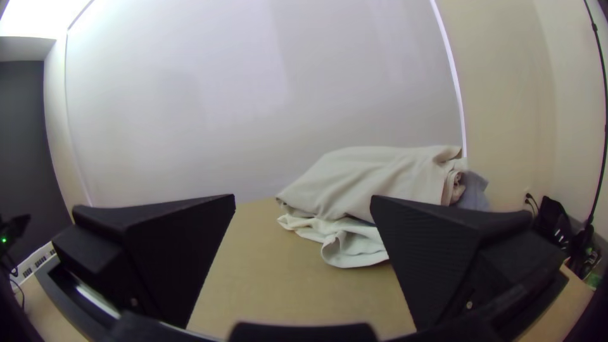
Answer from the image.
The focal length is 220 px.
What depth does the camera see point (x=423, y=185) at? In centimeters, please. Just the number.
27.9

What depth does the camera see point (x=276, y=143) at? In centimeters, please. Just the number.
66.2

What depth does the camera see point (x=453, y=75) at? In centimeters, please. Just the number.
61.1

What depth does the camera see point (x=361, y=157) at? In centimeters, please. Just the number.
39.9

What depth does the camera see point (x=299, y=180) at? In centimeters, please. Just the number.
40.2

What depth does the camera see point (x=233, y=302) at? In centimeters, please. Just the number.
22.1

